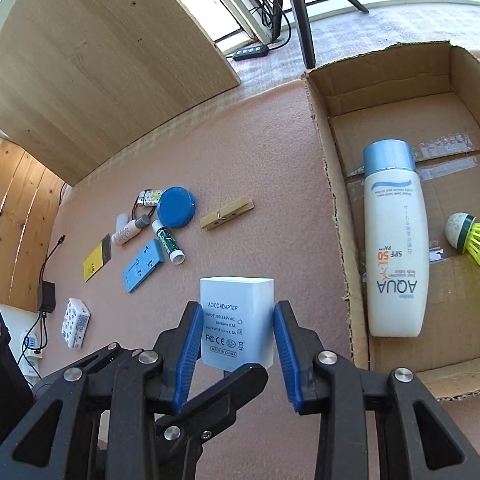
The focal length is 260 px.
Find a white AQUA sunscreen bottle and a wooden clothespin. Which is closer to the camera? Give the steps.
White AQUA sunscreen bottle: pixel (396, 245), depth ≈ 14.1 cm
Wooden clothespin: pixel (227, 213), depth ≈ 25.5 cm
Comparison: 14.1 < 25.5
Answer: white AQUA sunscreen bottle
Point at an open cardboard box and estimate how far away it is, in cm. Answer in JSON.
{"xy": [340, 219], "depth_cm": 14.7}
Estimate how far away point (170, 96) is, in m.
0.36
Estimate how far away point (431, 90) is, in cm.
16.6
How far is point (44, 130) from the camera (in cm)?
42.1
